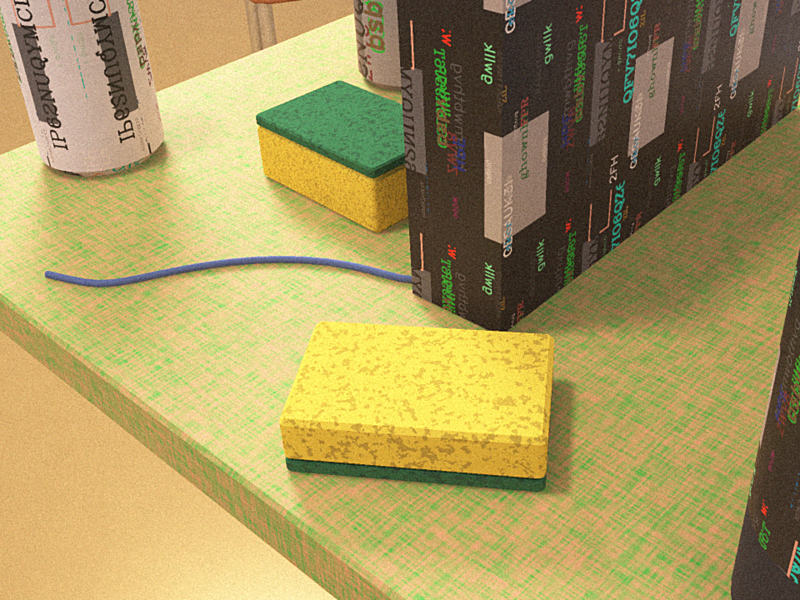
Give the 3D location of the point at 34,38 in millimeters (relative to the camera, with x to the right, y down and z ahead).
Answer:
(-195, -139, 544)

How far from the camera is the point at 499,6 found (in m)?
0.37

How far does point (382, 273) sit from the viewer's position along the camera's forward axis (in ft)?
1.62

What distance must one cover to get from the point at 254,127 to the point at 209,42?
2450 mm

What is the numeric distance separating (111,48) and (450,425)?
1.035 ft

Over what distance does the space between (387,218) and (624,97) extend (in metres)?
0.14

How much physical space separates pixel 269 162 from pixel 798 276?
1.201 feet

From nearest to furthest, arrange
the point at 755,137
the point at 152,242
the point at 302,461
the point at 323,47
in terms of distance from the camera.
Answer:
the point at 302,461 → the point at 152,242 → the point at 755,137 → the point at 323,47

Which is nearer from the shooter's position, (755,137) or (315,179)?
(315,179)

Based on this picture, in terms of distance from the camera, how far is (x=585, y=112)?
0.44m

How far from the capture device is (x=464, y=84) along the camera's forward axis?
1.301 feet

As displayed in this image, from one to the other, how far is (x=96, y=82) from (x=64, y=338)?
0.544 ft

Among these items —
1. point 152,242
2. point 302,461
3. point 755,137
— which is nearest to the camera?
point 302,461

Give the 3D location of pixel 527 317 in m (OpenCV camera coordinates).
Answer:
(0.058, 0.008, 0.464)

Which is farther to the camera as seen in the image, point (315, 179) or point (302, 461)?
point (315, 179)

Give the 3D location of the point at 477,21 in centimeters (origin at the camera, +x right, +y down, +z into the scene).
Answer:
(2.9, -10.3, 37.7)

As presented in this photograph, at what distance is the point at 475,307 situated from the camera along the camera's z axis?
1.492 feet

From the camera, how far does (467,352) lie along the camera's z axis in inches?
15.86

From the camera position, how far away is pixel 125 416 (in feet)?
1.47

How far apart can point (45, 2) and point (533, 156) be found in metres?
0.28

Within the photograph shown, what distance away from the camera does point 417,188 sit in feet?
1.46

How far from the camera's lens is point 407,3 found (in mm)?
397
